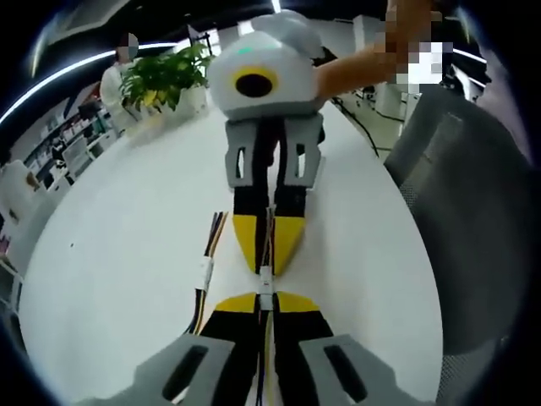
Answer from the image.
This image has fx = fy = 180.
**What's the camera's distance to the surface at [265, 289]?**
~12.4 cm

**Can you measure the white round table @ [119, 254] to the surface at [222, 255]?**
~16.5 cm

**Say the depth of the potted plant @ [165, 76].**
~39.5 cm

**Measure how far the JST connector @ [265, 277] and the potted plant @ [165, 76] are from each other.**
~66.0 cm

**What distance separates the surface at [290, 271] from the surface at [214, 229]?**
~9.6 cm

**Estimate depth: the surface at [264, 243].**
~15.8 cm

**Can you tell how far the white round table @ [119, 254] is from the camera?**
~18.0 cm

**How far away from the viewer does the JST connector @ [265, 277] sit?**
~13.3 cm

